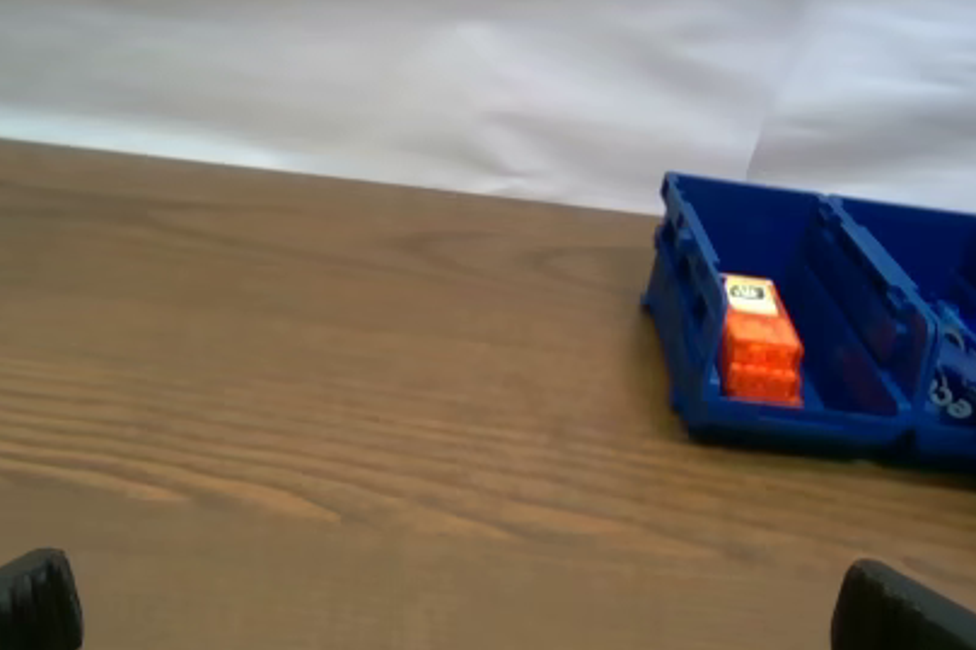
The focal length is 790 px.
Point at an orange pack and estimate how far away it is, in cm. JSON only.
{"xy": [759, 341], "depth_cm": 39.4}
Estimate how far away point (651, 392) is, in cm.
42.3
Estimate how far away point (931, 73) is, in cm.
55.3
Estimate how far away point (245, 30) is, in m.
0.567
